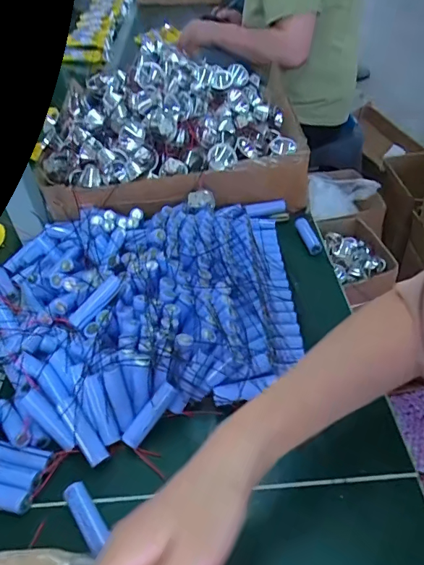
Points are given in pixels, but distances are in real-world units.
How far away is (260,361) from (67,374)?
18.6cm

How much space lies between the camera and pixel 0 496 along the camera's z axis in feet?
1.23

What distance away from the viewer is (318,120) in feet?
4.18

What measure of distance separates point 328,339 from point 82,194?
458 millimetres

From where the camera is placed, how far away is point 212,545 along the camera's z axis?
0.23m

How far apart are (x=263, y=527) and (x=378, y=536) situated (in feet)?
0.30

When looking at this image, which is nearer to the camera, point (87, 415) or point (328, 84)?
point (87, 415)

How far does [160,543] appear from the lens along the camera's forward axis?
0.23 metres

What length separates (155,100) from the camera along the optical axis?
66.5 cm

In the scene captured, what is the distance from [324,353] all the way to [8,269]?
0.46 m

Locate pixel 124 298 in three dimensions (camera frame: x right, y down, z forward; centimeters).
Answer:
(-9.4, 1.7, 47.3)

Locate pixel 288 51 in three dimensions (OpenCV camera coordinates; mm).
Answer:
(189, -571, 1090)

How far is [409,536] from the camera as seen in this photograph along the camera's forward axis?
1.140 ft

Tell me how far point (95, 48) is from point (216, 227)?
1039 mm

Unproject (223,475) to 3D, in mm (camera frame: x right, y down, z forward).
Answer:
(6, 111, 254)

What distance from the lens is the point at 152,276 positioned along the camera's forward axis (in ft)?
1.61

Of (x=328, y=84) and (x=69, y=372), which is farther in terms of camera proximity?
(x=328, y=84)

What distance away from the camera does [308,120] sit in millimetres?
1264

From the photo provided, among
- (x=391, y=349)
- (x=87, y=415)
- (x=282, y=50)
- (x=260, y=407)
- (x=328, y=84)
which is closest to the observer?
(x=260, y=407)

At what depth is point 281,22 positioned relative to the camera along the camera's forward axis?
3.488ft

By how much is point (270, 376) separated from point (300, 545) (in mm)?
138

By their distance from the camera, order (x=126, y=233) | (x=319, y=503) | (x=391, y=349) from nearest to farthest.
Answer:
1. (x=391, y=349)
2. (x=319, y=503)
3. (x=126, y=233)

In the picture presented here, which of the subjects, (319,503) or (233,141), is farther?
(233,141)
